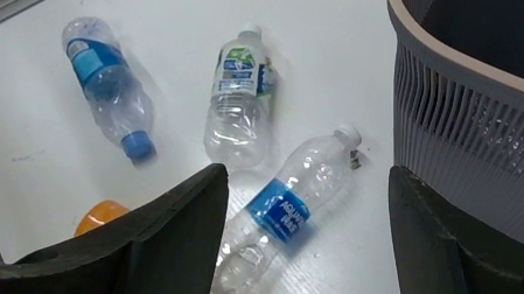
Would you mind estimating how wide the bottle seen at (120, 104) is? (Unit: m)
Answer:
Close to 0.063m.
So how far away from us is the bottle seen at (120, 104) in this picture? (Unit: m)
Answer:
Maybe 0.588m.
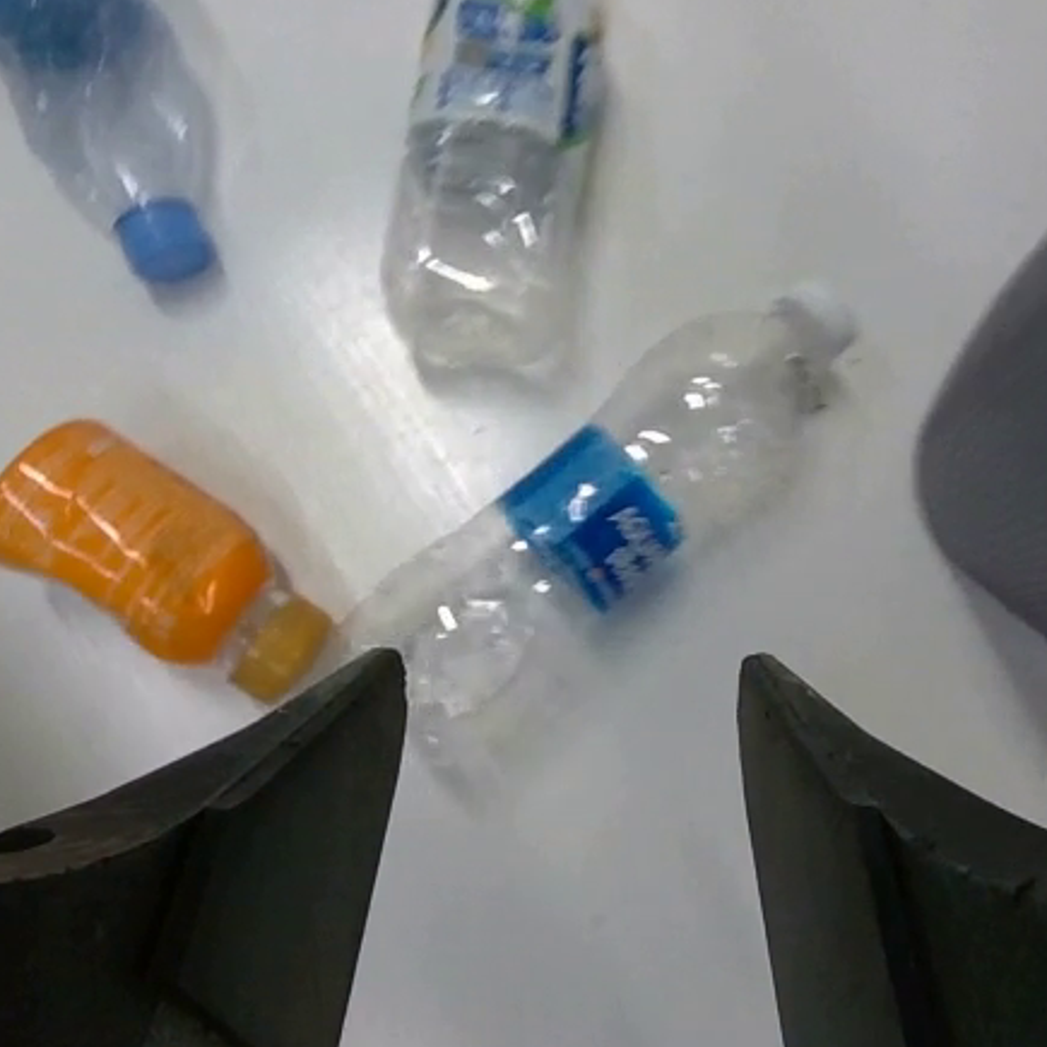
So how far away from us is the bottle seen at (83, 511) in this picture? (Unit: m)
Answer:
Maybe 0.314m.
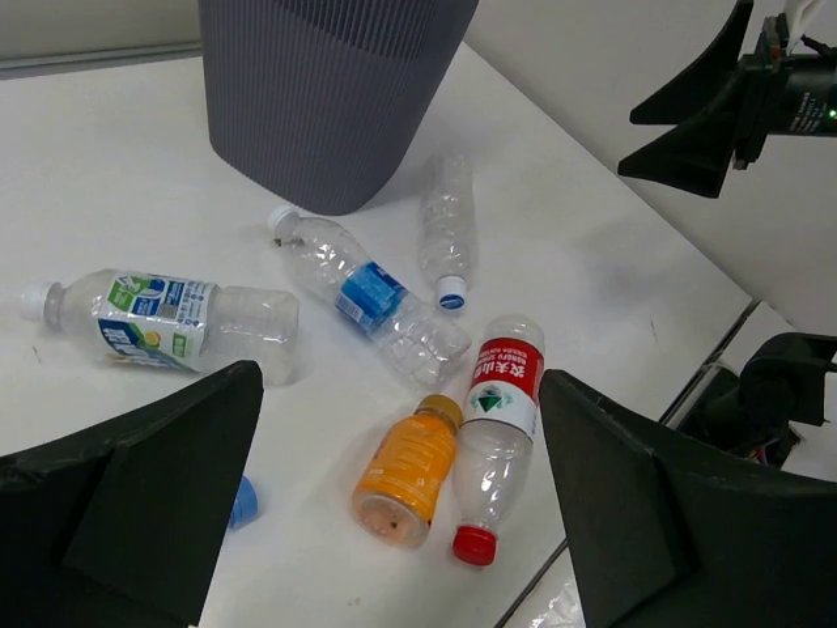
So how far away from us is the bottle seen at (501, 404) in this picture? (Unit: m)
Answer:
Maybe 0.430m.
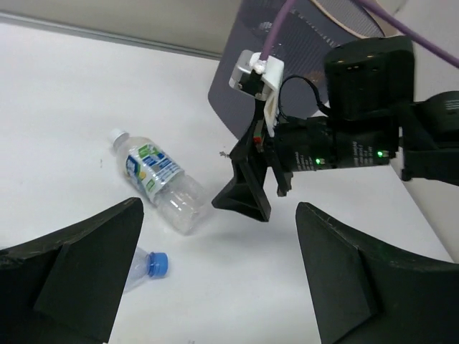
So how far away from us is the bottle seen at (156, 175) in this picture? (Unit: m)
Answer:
Maybe 0.412m.
